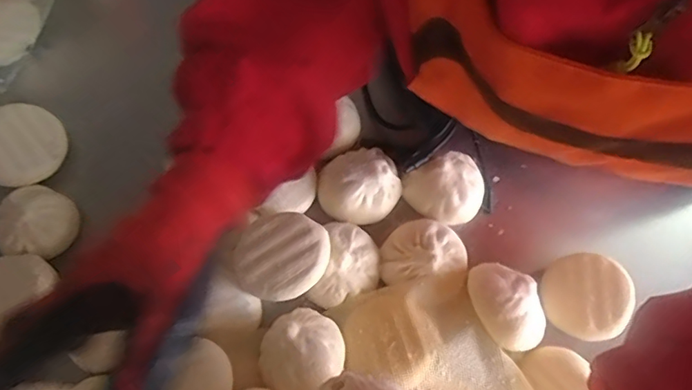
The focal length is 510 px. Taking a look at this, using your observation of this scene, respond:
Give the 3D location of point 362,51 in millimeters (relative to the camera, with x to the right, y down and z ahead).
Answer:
(10, -91, 323)

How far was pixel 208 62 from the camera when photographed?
26.9cm

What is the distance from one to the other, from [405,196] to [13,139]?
364 millimetres

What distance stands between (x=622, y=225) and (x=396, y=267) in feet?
0.797

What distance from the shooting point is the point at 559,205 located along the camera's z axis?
0.524 metres

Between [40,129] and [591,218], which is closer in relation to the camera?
[40,129]

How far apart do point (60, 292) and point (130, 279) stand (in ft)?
0.114

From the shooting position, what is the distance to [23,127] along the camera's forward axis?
466 mm

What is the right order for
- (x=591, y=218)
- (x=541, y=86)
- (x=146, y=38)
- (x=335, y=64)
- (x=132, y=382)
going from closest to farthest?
(x=132, y=382), (x=541, y=86), (x=335, y=64), (x=591, y=218), (x=146, y=38)

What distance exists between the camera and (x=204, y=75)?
0.267 meters

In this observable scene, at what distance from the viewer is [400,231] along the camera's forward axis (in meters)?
0.483

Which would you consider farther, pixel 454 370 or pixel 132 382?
pixel 454 370

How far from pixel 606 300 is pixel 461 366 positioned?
14.2 cm

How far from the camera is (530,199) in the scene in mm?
524

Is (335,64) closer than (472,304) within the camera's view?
Yes

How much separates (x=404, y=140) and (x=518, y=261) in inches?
6.50

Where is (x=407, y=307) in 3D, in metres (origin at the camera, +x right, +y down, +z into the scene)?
(0.054, 0.099, 0.446)

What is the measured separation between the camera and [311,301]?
1.505ft

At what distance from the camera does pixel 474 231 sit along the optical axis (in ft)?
1.664

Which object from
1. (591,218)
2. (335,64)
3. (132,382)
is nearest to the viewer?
(132,382)

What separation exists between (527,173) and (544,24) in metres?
0.339

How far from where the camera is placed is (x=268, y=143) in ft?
0.908

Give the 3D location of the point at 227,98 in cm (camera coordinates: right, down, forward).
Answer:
(-6.1, -4.9, 26.0)
